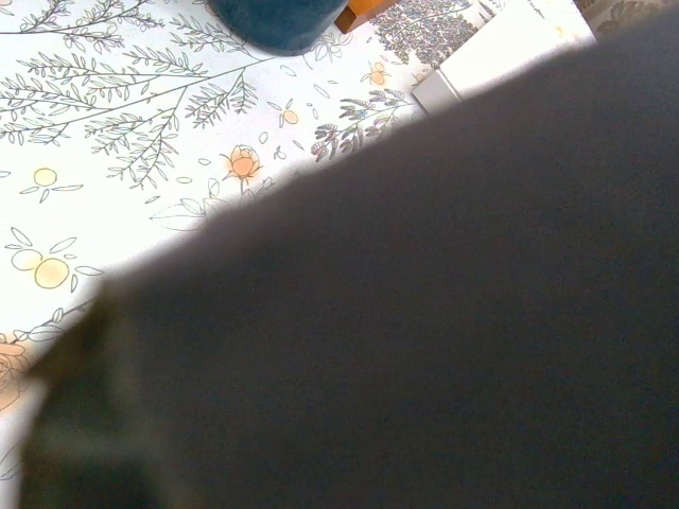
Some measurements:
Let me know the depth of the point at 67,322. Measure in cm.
Looks like 16.5 centimetres.
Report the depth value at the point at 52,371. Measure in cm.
I'd say 15.8 centimetres.
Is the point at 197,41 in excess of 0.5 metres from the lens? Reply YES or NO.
NO
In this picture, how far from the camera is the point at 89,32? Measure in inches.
The point at 89,32 sits about 8.0 inches away.
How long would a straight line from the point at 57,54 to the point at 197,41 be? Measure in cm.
Close to 7.1 centimetres.
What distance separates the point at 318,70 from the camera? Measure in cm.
About 27.5 centimetres from the camera.
